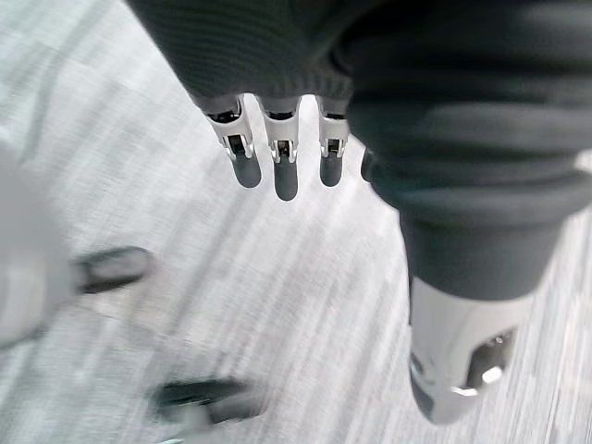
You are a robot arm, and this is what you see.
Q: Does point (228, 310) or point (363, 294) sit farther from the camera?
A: point (363, 294)
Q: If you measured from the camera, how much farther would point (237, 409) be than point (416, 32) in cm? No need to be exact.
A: 46 cm
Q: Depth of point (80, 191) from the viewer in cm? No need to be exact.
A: 48 cm
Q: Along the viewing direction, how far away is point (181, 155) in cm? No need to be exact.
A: 55 cm
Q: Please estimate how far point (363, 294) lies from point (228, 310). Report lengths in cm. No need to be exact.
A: 30 cm
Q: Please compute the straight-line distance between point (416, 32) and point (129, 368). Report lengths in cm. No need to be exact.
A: 60 cm
